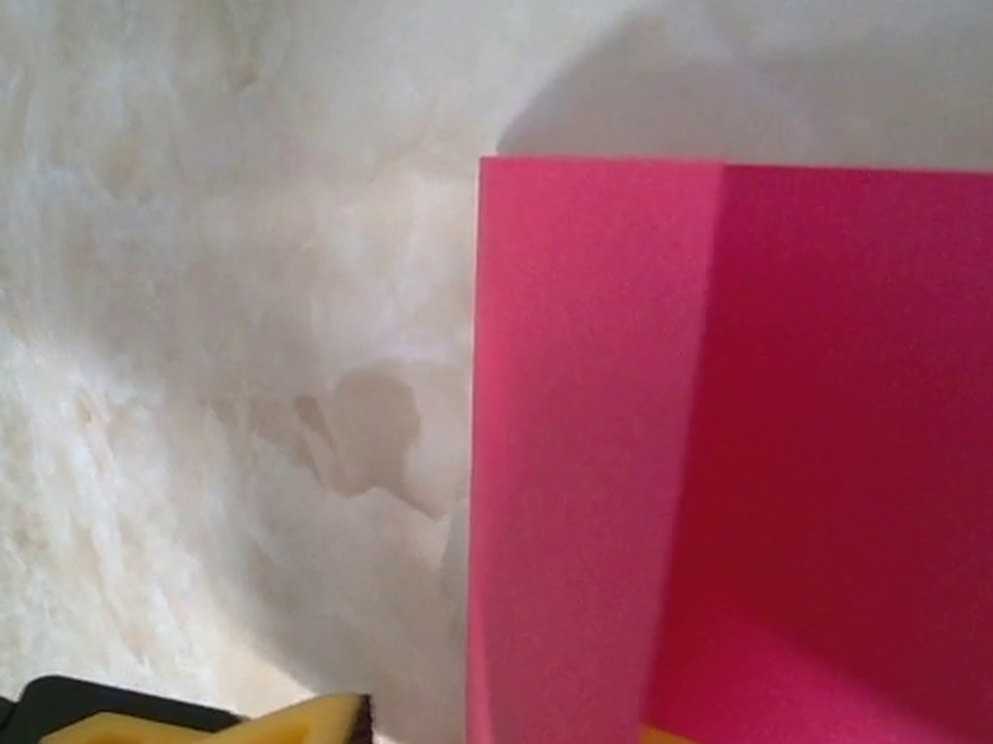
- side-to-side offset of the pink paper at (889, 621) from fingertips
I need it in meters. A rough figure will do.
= 0.05 right
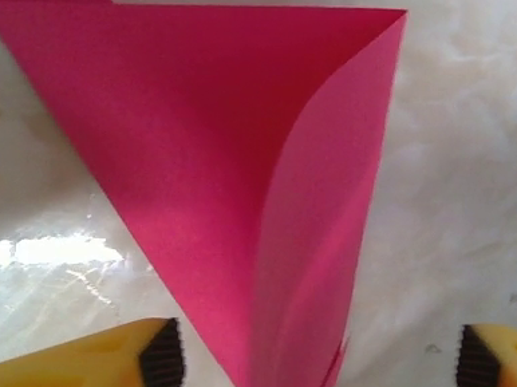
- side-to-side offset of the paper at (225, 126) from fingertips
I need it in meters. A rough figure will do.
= 0.02 left
